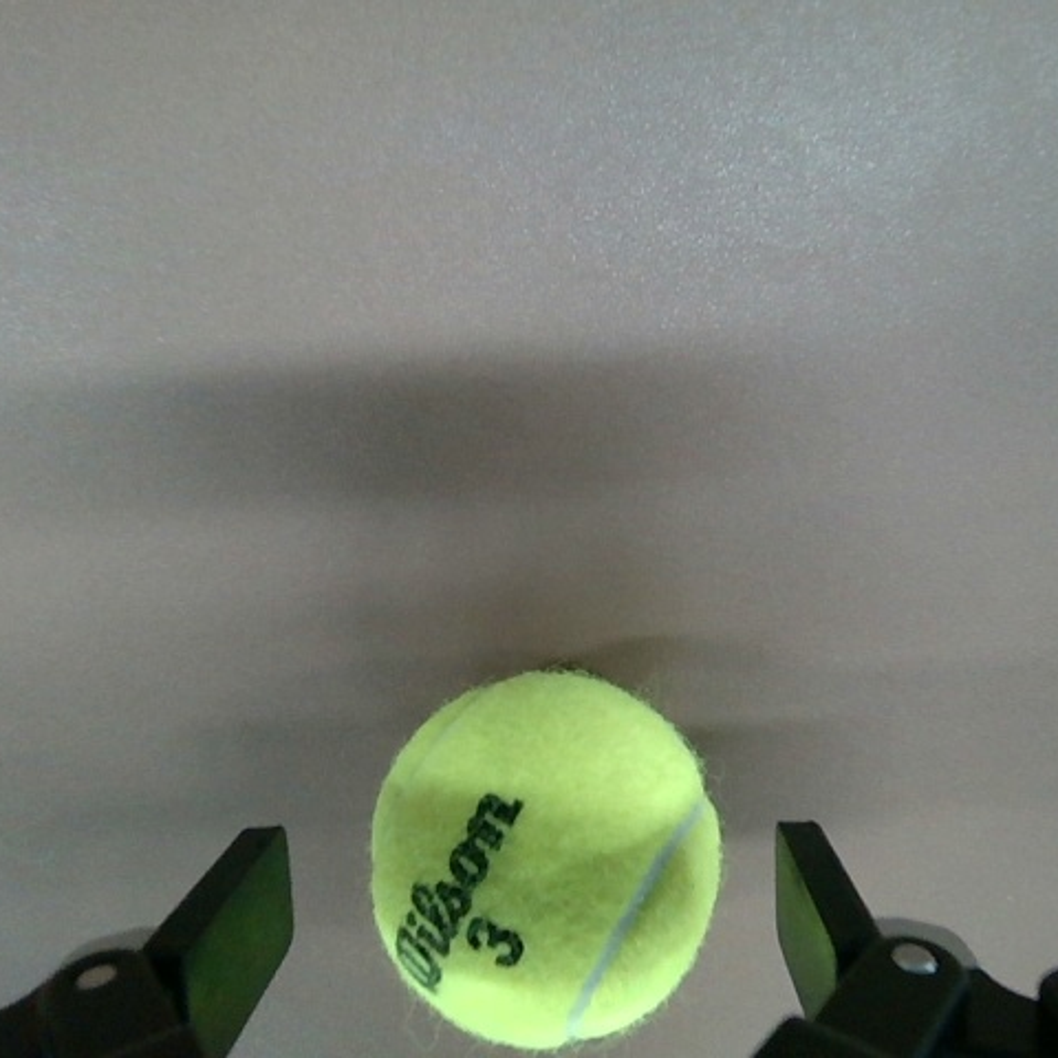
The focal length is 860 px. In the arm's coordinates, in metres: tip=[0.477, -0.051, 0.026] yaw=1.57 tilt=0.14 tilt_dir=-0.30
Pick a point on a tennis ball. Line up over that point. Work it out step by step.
Tennis ball: pixel (547, 832)
Going straight down, the gripper lands at: (533, 842)
Error right in the picture ≈ 0.005 m
Error up in the picture ≈ 0.017 m
Picture right, in the arm's axes = (cos(yaw), sin(yaw)) = (cos(1.57), sin(1.57)) = (0.001, 1.000)
Picture up, in the arm's axes = (-sin(yaw), cos(yaw)) = (-1.000, 0.001)
Move = error right · picture right + error up · picture up = 0.005 · (0.001, 1.000) + 0.017 · (-1.000, 0.001) = (-0.017, 0.005) m
Target = tip + move = (0.477, -0.051) + (-0.017, 0.005) = (0.460, -0.046) m
Length of the move = √((-0.017)² + 0.005²) = 0.018 m
Lined up before the move (within 0.02 m)? 0.018 < 0.02, so yes
